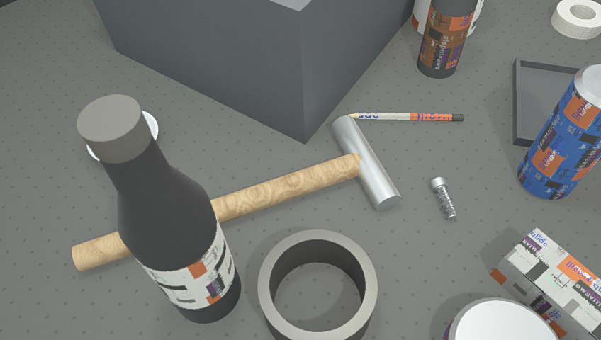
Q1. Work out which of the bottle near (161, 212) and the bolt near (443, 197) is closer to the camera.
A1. bottle

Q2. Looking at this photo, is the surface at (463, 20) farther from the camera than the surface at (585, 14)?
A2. no

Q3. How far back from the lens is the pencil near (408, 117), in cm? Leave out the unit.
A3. 50.2

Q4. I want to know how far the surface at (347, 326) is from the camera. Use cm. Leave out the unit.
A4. 33.1

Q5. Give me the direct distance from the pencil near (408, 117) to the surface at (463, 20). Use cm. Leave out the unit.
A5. 11.6

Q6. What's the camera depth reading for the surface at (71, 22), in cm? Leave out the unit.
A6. 63.6

